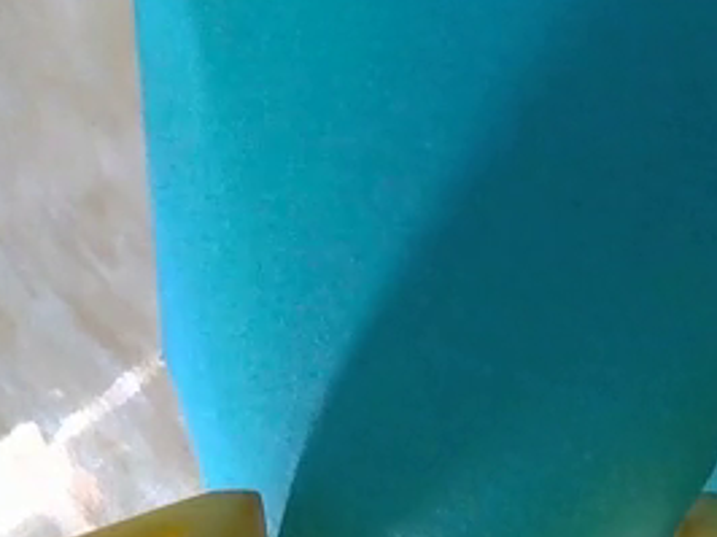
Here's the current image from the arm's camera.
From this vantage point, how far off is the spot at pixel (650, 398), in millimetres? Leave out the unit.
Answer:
93
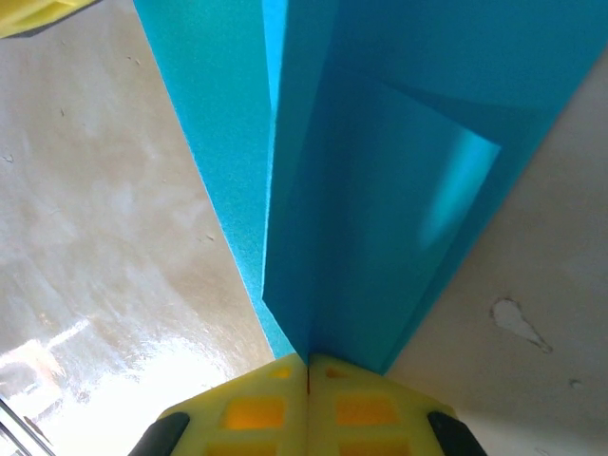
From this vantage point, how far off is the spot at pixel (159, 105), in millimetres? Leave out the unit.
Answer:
97
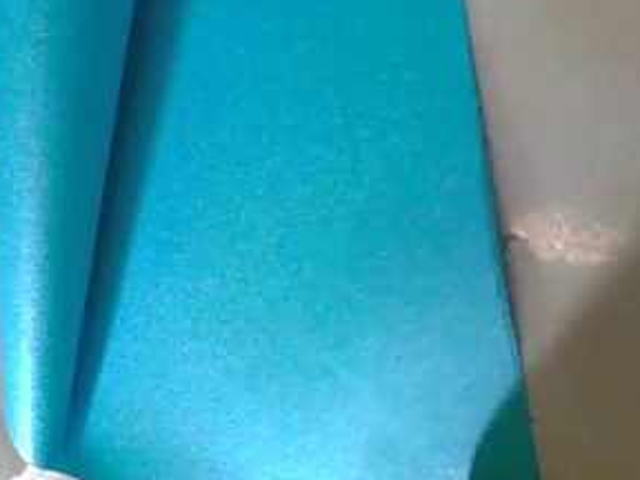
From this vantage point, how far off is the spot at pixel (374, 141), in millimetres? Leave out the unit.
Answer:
82
